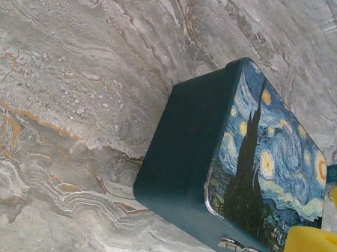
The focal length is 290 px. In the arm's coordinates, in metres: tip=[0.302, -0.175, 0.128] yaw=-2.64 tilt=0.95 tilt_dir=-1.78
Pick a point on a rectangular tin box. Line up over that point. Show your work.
Rectangular tin box: at (192, 147)
Going straight down, the gripper lands at: (11, 219)
Gap right in the image ≈ 0.098 m
Gap up in the image ≈ 0.046 m
Image right, in the arm's axes = (cos(yaw), sin(yaw)) = (cos(-2.64), sin(-2.64)) = (-0.877, -0.481)
Image up, in the arm's axes = (-sin(yaw), cos(yaw)) = (0.481, -0.877)
Move = gap right · image right + gap up · image up = 0.098 · (-0.877, -0.481) + 0.046 · (0.481, -0.877) = (-0.064, -0.087) m
New position = tip + move = (0.302, -0.175) + (-0.064, -0.087) = (0.238, -0.262) m
Length of the move = √((-0.064)² + (-0.087)²) = 0.108 m
Lined up already (within 0.02 m)? 0.108 ≥ 0.02, so no
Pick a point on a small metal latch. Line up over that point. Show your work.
Small metal latch: at (243, 248)
Going straight down, the gripper lands at: (11, 219)
Gap right in the image ≈ 0.152 m
Gap up in the image ≈ -0.026 m
Image right, in the arm's axes = (cos(yaw), sin(yaw)) = (cos(-2.64), sin(-2.64)) = (-0.877, -0.481)
Image up, in the arm's axes = (-sin(yaw), cos(yaw)) = (0.481, -0.877)
Move = gap right · image right + gap up · image up = 0.152 · (-0.877, -0.481) + (-0.026) · (0.481, -0.877) = (-0.146, -0.050) m
New position = tip + move = (0.302, -0.175) + (-0.146, -0.050) = (0.156, -0.225) m
Length of the move = √((-0.146)² + (-0.050)²) = 0.154 m
Lined up already (within 0.02 m)? 0.154 ≥ 0.02, so no
